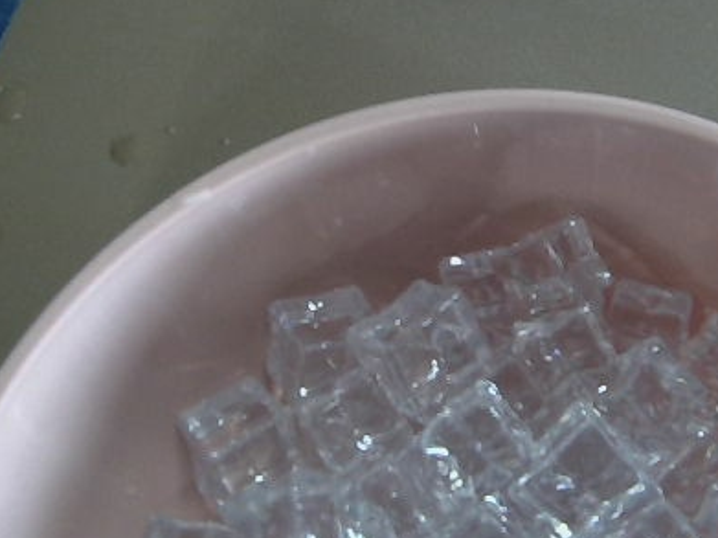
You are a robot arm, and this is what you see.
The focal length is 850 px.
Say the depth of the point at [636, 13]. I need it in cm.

Somewhere near 23.7 cm.

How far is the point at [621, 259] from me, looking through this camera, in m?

It's 0.198 m away.

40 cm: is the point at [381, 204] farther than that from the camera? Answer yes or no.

No.

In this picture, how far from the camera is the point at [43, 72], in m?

0.240 m, roughly.

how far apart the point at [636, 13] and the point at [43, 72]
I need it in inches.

6.6 in

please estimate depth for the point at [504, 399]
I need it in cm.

19.5 cm or so.

